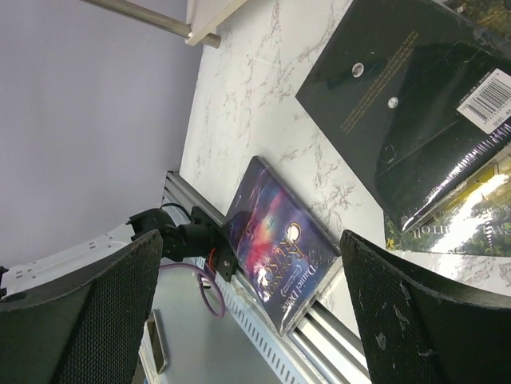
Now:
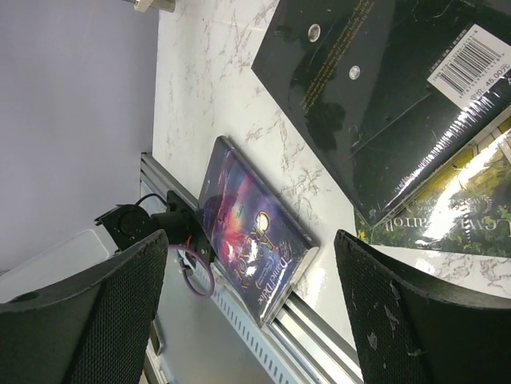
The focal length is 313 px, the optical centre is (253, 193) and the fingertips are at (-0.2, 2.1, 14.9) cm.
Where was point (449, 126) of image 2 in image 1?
[475, 146]
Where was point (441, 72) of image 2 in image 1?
[468, 103]
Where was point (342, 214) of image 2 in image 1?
[371, 226]
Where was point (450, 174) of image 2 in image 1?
[474, 188]
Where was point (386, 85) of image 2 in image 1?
[420, 113]
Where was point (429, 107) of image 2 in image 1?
[457, 131]
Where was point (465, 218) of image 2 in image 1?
[487, 225]
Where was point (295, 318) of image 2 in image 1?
[318, 327]
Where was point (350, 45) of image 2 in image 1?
[390, 80]
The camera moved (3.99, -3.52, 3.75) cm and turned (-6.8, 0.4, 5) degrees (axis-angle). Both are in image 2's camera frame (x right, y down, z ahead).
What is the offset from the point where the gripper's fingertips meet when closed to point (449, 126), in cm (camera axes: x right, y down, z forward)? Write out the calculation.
In image 1: (475, 146)
Lens distortion: small
Corrected for the turn = (475, 146) rotated by (6.8, -0.4, -5) degrees = (471, 88)
Disparity in y = 88 − 126 = -38 px
Pixels from centre = 88 − 193 = -105 px
Depth = (focal length × move down − pixels from centre × move ahead) / disparity = (313 × (-3.52) − (-105) × 3.75) / (-38) = (-1101.76 − (-393.75)) / (-38) = -708.01 / (-38) = 18.6 cm
Right of the camera ≈ 11.8 cm
Down from the camera ≈ -4.0 cm
Offset = (right, down, depth) − fingertips = (11.8, -4.0, 18.6) − (-0.2, 2.1, 14.9) = (12.0, -6.1, 3.7) cm
Would closing now pinch that exact spot? no
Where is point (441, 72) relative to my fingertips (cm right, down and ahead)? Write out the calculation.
In image 1: (468, 103)
Lens distortion: small
Corrected for the turn = (468, 103) rotated by (6.8, -0.4, -5) degrees = (464, 42)
Disparity in y = 42 − 72 = -30 px
Pixels from centre = 42 − 193 = -151 px
Depth = (focal length × move down − pixels from centre × move ahead) / disparity = (313 × (-3.52) − (-151) × 3.75) / (-30) = (-1101.76 − (-566.25)) / (-30) = -535.51 / (-30) = 17.9 cm
Right of the camera = (x − centre x) × depth / focal length = (441 − 253) × 17.9 / 313 = 10.8 cm
Down from the camera = (y − centre y) × depth / focal length = (72 − 193) × 17.9 / 313 = -6.9 cm
Offset = (right, down, depth) − fingertips = (10.8, -6.9, 17.9) − (-0.2, 2.1, 14.9) = (11.0, -9.0, 3.0) cm
Would closing now pinch that exact spot? no
